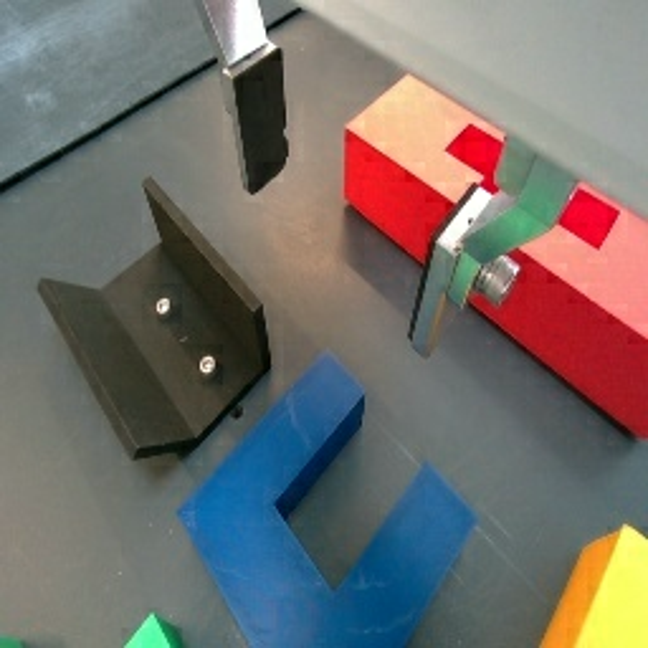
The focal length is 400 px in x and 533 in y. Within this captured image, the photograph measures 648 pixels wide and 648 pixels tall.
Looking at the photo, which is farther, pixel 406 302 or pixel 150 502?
pixel 406 302

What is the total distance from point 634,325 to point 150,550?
263 mm

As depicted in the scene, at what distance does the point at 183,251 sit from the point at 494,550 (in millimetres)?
226

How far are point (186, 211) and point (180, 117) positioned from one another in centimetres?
10.5

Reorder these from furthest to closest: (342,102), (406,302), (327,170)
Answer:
(342,102)
(327,170)
(406,302)

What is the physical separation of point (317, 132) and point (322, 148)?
0.73 inches

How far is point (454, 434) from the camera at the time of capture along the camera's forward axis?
0.231m

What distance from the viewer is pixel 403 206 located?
27.4 cm

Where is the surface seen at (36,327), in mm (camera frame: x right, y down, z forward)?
(-195, 2, 272)

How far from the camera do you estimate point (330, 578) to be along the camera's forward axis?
19.8 centimetres

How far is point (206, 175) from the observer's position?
0.343m

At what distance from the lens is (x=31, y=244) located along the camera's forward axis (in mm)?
309

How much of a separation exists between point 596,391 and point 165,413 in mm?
249

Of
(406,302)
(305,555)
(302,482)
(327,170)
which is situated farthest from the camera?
(327,170)

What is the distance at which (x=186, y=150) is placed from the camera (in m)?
0.360

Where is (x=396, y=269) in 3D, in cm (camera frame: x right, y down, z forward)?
(5.8, -3.0, 29.0)

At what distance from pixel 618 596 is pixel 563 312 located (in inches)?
4.29

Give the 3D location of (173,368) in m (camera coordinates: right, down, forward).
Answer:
(-0.090, 0.021, 0.247)

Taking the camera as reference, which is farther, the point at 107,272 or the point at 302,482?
the point at 107,272

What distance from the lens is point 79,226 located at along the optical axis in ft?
1.041

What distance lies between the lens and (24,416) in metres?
0.242

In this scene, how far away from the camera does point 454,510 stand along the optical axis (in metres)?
0.183

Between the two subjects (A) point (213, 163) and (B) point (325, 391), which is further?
(A) point (213, 163)
